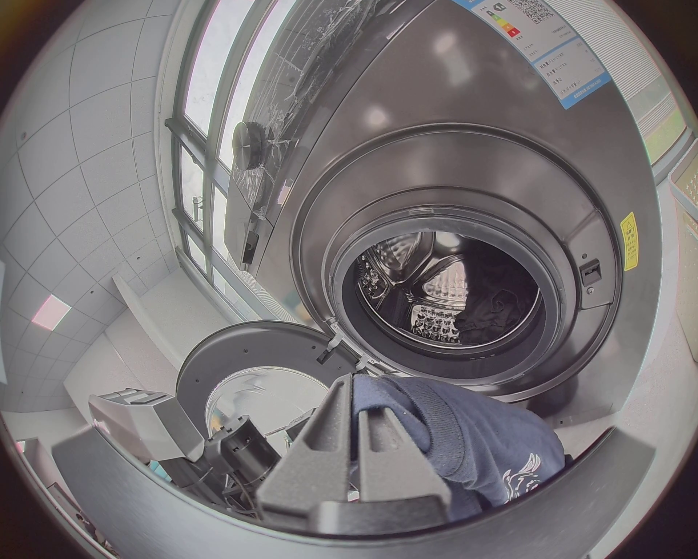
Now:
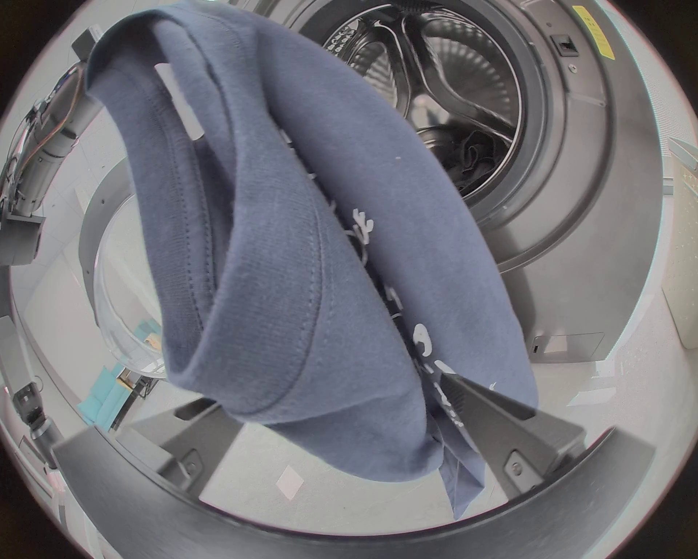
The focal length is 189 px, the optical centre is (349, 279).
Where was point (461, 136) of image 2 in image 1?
[483, 253]
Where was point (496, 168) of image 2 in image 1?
[519, 321]
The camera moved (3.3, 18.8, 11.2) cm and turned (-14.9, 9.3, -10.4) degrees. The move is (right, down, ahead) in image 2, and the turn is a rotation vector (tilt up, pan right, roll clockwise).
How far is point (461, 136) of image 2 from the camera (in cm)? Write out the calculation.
Same point in image 1: (483, 253)
Lens distortion: too large to triangulate
Depth ≈ 30.6 cm
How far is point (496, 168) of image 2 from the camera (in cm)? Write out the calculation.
Same point in image 1: (519, 321)
Lens distortion: too large to triangulate
Depth ≈ 18.5 cm
